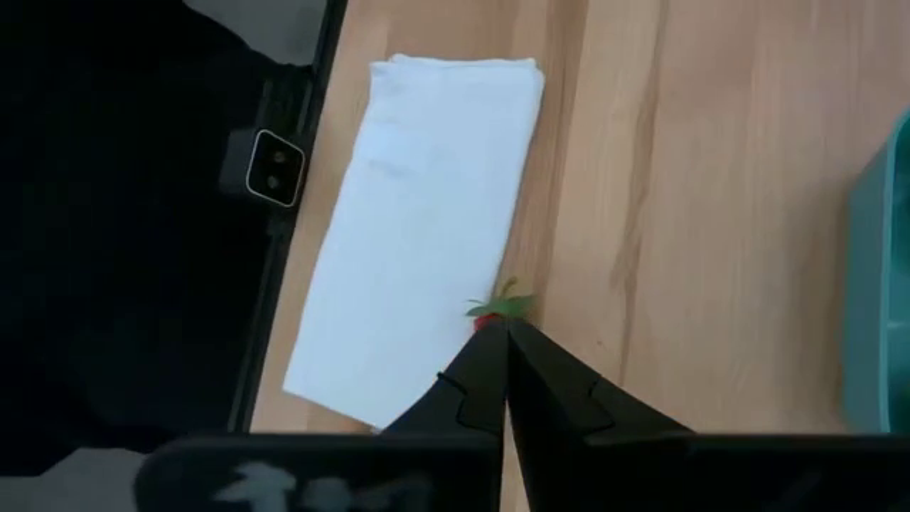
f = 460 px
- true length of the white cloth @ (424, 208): 23.5 centimetres
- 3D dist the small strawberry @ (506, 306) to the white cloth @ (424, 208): 8.4 centimetres
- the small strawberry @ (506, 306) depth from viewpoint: 25.4 centimetres
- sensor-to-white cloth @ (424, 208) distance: 29.2 centimetres
